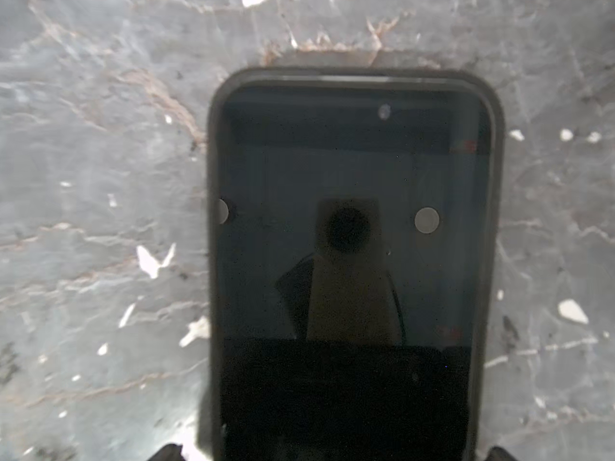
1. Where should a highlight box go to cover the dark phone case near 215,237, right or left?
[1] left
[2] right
1
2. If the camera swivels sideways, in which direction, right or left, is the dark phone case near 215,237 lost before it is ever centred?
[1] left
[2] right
2
